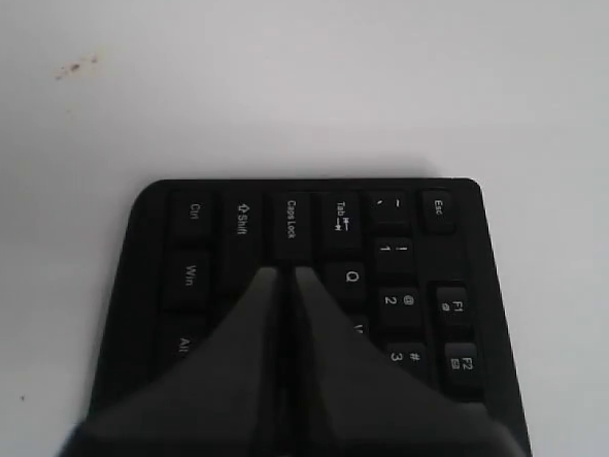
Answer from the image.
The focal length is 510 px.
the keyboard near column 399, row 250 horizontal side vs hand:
right
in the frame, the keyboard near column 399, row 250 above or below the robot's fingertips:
above
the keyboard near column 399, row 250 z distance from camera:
19.1 cm
